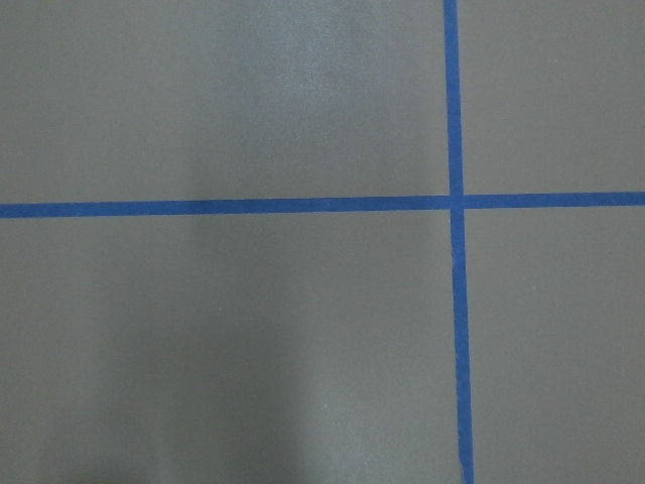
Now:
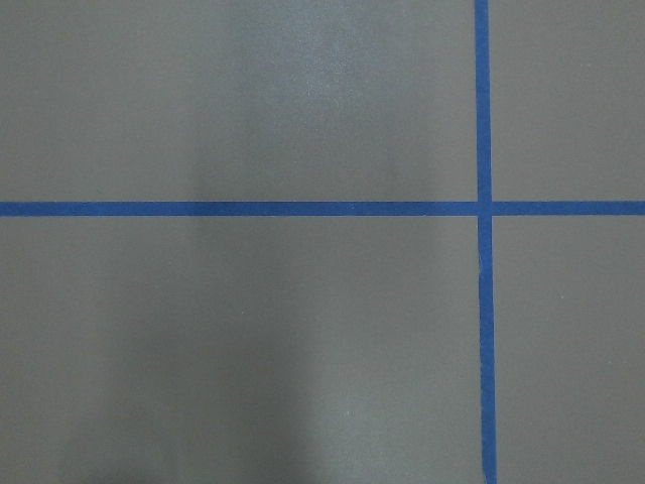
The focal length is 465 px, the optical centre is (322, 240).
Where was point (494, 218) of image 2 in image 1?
[466, 211]
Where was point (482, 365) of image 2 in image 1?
[457, 356]
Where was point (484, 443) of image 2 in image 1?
[460, 432]
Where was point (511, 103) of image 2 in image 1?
[480, 99]
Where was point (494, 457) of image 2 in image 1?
[470, 446]
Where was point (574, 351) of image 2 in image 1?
[547, 340]
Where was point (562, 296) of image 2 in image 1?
[534, 287]
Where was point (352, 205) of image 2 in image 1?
[327, 201]
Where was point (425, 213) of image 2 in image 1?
[399, 208]
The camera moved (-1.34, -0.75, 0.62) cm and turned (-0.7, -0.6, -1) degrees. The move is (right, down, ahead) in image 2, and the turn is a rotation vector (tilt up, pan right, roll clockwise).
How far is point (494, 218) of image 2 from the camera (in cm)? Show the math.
Same point in image 1: (466, 211)
Lens distortion: small
With the camera's turn undone = (466, 211) rotated by (0.7, 0.6, 1) degrees = (472, 208)
Parallax in x = 472 - 494 = -22 px
Pixels from centre = 472 - 322 = 150 px
Depth = (focal length × move right - pixels from centre × move ahead) / parallax = (465 × (-1.34) - 150 × 0.62) / (-22) = (-623.1 - 93) / (-22) = -716.1 / (-22) = 32.6 cm
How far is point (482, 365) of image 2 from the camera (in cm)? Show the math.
Same point in image 1: (457, 356)
Lens distortion: small
With the camera's turn undone = (457, 356) rotated by (0.7, 0.6, 1) degrees = (460, 353)
Parallax in x = 460 - 482 = -22 px
Pixels from centre = 460 - 322 = 138 px
Depth = (focal length × move right - pixels from centre × move ahead) / parallax = (465 × (-1.34) - 138 × 0.62) / (-22) = (-623.1 - 85.56) / (-22) = -708.66 / (-22) = 32.2 cm
